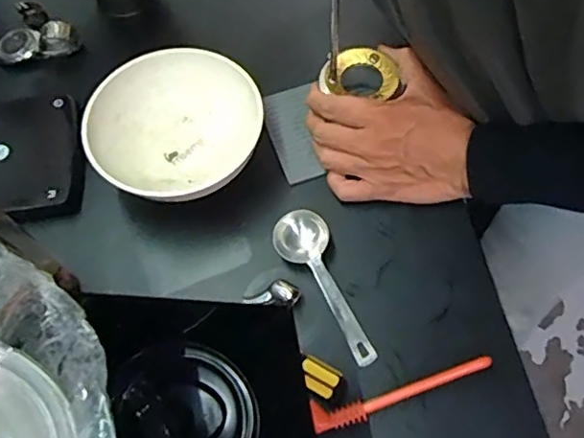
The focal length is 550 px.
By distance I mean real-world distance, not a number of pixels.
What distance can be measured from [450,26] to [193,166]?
0.257m

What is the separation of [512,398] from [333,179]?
0.227 m

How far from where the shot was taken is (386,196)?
467 mm

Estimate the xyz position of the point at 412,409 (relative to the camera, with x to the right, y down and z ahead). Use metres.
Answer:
(0.089, 0.140, 0.398)

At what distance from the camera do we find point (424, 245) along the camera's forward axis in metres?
0.455

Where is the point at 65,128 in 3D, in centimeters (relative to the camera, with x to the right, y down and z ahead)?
(-20.1, -8.1, 51.6)

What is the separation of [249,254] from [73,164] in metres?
0.172

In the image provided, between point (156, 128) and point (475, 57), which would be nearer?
point (475, 57)

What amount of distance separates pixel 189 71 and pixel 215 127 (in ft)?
0.177

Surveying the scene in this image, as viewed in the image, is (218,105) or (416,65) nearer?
(416,65)

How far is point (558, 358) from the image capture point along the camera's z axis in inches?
52.62

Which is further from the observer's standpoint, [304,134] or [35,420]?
[304,134]

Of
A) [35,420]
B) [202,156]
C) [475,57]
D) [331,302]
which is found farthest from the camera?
[202,156]

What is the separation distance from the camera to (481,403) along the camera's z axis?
0.397 m

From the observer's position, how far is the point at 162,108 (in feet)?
1.695

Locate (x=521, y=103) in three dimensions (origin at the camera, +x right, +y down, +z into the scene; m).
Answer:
(0.160, -0.080, 0.372)

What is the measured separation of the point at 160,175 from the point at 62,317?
0.289 m

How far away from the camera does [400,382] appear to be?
0.410 m

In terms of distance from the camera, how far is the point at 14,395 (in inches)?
8.74

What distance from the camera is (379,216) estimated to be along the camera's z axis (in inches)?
18.38

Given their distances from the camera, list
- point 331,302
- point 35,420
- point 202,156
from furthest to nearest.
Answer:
point 202,156 → point 331,302 → point 35,420

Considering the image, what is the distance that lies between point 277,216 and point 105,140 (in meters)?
0.162

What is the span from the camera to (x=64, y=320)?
0.719 feet
